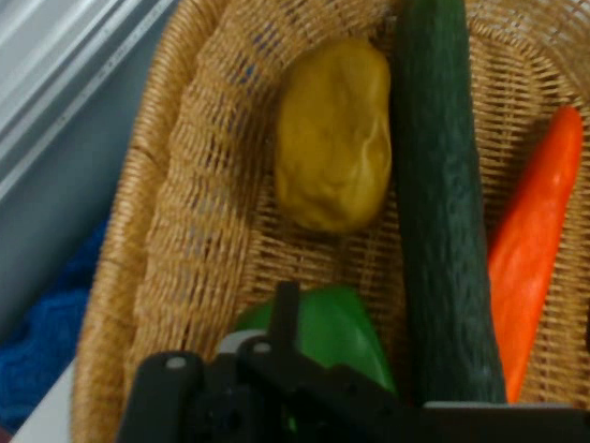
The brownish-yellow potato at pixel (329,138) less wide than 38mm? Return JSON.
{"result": false}
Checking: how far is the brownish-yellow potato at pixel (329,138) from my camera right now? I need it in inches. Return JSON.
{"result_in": 11.1}
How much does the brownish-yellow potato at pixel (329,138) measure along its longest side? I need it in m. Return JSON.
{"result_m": 0.088}
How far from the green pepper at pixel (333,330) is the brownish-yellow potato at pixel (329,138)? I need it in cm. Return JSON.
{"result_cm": 8.3}
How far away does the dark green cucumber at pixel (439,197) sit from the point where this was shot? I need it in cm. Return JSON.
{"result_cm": 26.4}
